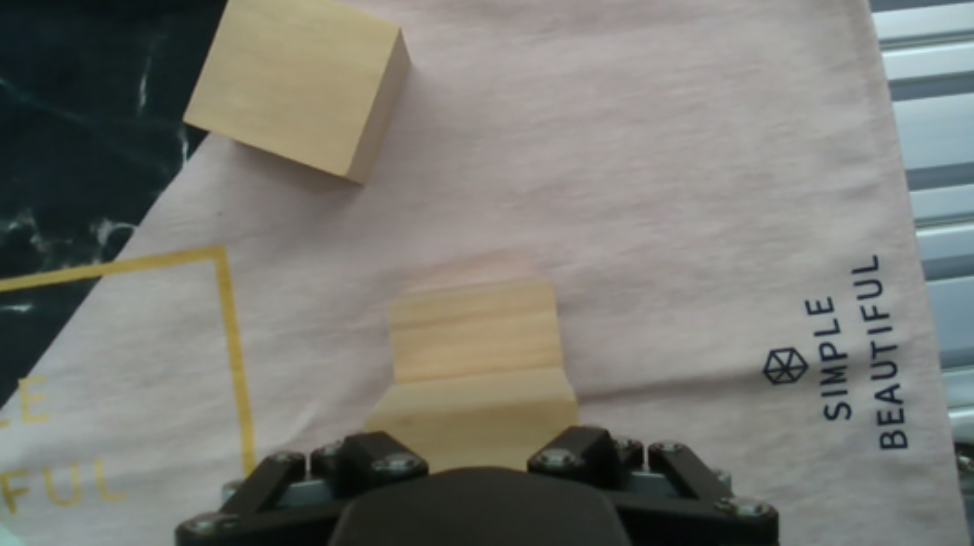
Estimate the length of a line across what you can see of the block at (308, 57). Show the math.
Physical size: about 5.7 cm
Opposite edges: (275, 152), (329, 1)
Size in pixels = sqrt((329 - 275)^2 + (152 - 1)^2) = 160 px
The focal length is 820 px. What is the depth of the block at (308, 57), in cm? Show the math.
Depth = focal length * physical size / size in pixels = 820 * 5.7 / 160 = 29.2 cm
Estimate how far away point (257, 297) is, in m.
0.344
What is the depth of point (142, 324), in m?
0.343
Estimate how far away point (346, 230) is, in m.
0.347
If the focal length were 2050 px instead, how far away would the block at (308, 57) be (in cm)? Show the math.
Depth = focal length * physical size / size in pixels = 2050 * 5.7 / 160 = 73.0 cm
